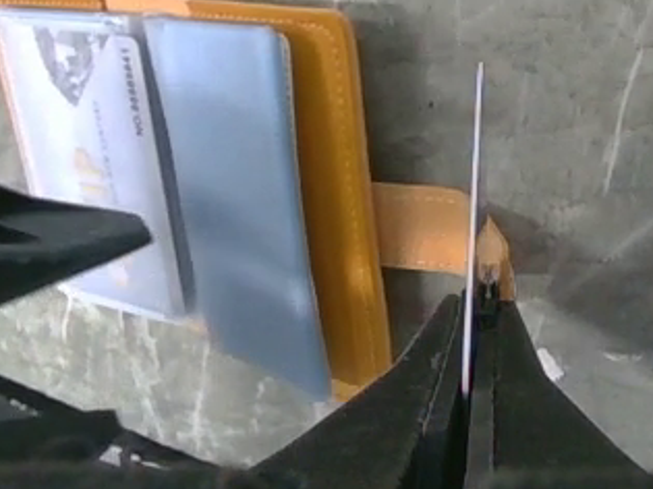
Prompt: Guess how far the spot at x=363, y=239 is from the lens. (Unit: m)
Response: 0.214 m

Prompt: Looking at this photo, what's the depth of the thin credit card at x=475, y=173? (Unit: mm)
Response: 198 mm

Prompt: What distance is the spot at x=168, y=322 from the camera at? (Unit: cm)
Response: 31.2 cm

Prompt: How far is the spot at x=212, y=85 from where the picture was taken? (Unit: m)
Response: 0.225 m

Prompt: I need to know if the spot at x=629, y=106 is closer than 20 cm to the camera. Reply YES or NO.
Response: YES

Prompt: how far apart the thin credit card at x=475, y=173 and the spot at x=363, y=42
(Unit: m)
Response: 0.042 m

